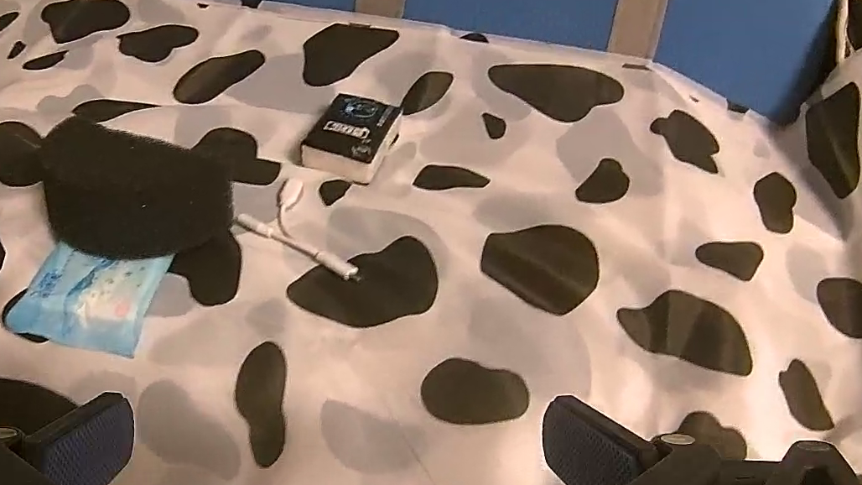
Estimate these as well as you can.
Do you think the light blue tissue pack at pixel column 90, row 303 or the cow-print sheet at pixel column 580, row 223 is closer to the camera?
the light blue tissue pack
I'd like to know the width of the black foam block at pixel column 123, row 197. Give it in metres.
0.069 metres
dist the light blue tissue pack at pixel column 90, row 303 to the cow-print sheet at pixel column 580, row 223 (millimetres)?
288 millimetres
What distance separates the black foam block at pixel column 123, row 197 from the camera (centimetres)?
31.5 centimetres
